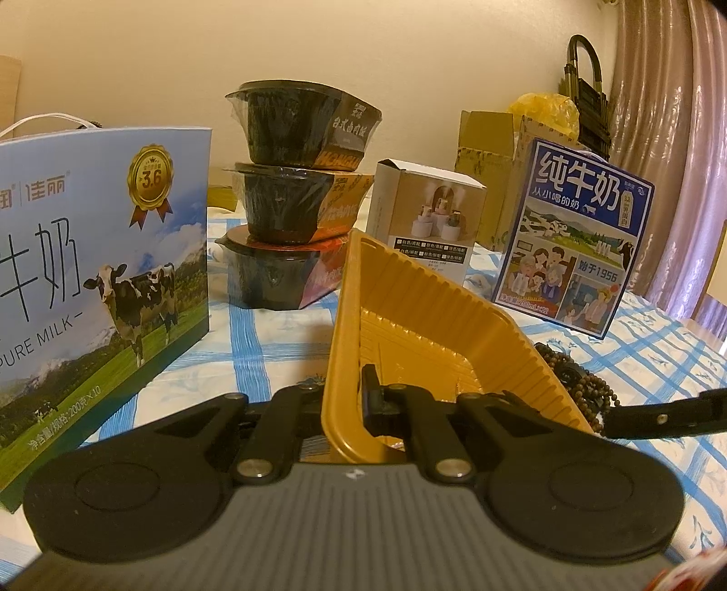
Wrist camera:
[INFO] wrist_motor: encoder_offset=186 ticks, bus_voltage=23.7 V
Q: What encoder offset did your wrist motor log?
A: 186 ticks
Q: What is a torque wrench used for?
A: It tightens a bolt or nut to a specific, set amount of turning force.
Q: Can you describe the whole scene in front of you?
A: I see a surface covered with a blue and white patterned cloth, with two milk cartons, a stack of three dark tubs and a small white box on it. A yellow scoop-like piece is at my gripper, and a dark beaded cluster lies to its right. Behind are cardboard, a yellow plastic bag, a plain wall and a shiny curtain.
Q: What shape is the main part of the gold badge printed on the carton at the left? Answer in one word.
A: Round
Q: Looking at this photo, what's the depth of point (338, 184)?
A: The camera depth at point (338, 184) is 14 inches.
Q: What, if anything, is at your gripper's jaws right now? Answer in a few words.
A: A yellow scoop-like piece
